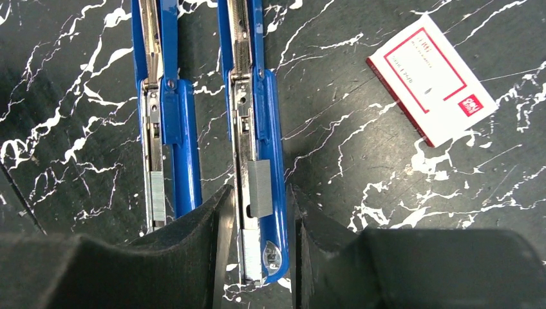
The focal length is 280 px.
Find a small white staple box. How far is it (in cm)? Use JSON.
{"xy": [427, 77], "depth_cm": 16.1}
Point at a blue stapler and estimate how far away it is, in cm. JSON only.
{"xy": [165, 91], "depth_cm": 18.8}
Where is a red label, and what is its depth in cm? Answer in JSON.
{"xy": [470, 105], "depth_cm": 15.7}
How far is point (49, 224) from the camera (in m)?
0.263
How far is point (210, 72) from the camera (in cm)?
20.6
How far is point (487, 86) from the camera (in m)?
0.164
